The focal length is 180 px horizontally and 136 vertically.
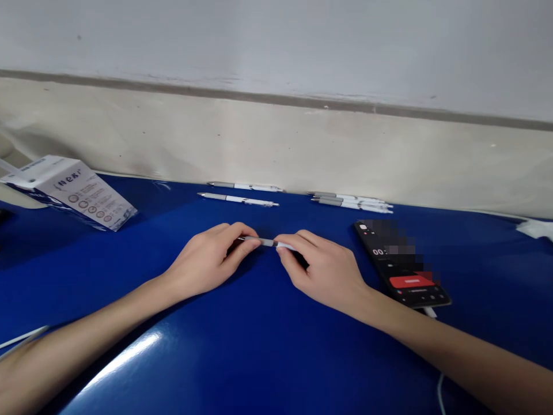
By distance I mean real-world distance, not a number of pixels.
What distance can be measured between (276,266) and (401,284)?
0.533 feet

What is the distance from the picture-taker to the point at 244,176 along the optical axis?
32.9 cm

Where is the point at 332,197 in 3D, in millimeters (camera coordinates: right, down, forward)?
(102, -25, 355)

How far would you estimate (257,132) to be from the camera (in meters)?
0.240

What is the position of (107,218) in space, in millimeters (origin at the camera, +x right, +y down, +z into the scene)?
(-230, 20, 224)

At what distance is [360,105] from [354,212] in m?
0.213

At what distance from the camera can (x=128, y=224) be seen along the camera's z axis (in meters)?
0.266

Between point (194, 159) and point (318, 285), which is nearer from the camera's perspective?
point (318, 285)

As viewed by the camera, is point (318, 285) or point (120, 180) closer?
point (318, 285)

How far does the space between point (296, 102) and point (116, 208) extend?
0.975ft

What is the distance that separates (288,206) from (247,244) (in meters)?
0.135

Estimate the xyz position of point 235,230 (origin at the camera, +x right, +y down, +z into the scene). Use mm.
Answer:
(-51, 37, 217)

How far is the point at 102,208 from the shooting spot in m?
0.214

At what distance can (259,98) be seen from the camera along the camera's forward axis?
207mm

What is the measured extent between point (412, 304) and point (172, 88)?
1.446ft

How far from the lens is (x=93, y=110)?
209mm

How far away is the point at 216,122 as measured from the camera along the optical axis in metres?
0.227

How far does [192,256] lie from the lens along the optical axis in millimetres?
192

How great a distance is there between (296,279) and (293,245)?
0.166 feet

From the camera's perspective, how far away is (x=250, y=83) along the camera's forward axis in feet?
0.644
